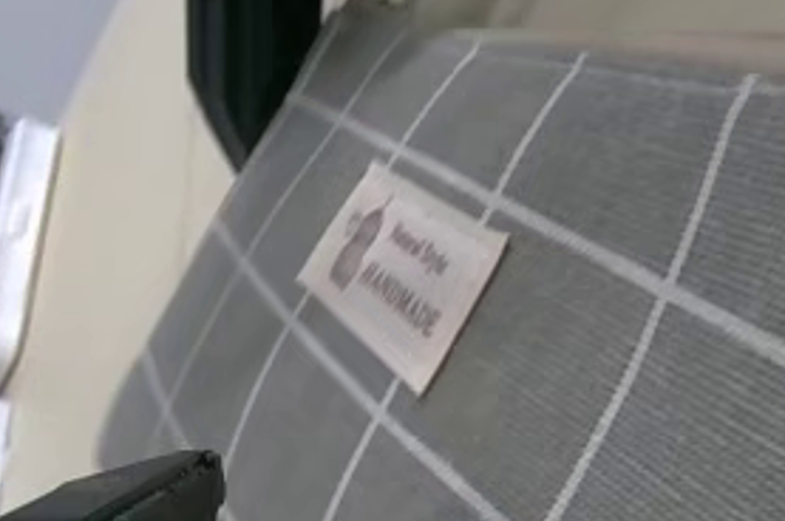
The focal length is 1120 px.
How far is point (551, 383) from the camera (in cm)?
13.3
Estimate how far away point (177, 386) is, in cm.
22.4
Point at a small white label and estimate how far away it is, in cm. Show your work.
Location: (401, 264)
Edges: (361, 336), (440, 202)
Size in pixels = sqrt((440 - 361)**2 + (336 - 202)**2) = 156 px
Physical size ~ 2.4 cm
Distance = focal length * physical size / size in pixels = 1120 * 2.4 / 156 = 17.2 cm
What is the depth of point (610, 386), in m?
0.124
